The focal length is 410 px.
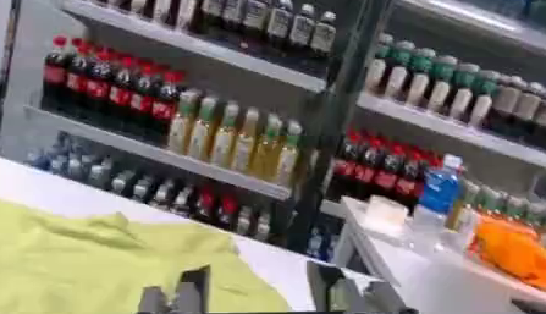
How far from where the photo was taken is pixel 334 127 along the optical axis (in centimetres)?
116.8

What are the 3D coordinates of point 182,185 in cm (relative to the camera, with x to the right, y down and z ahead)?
(-33.3, 10.4, 147.2)

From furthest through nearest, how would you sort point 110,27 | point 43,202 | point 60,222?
point 110,27 → point 43,202 → point 60,222

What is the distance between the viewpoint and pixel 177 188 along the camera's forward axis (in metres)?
1.43

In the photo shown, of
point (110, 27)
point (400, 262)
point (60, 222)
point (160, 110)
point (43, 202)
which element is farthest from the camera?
point (110, 27)

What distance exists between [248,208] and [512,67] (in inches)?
41.30

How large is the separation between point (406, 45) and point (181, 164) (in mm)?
791

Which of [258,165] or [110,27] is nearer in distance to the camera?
[258,165]

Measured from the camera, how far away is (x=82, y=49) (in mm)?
1272

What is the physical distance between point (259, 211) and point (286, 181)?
20.6 centimetres

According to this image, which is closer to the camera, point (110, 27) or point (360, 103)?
point (360, 103)

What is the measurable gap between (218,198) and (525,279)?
0.90 meters

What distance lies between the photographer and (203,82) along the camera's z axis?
1573 millimetres

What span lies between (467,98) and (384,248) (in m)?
0.77

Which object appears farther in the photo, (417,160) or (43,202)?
(417,160)

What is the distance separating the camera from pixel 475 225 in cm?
99.5

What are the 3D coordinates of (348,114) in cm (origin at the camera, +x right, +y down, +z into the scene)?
(21.3, -11.9, 117.5)

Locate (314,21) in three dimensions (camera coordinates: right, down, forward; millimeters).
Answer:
(126, -416, 1298)

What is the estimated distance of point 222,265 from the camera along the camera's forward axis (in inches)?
18.01

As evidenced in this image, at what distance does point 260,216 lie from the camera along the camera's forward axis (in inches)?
55.39

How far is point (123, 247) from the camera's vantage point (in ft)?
1.40

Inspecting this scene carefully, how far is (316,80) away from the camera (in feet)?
4.23

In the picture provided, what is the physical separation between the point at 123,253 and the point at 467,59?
1.44 meters
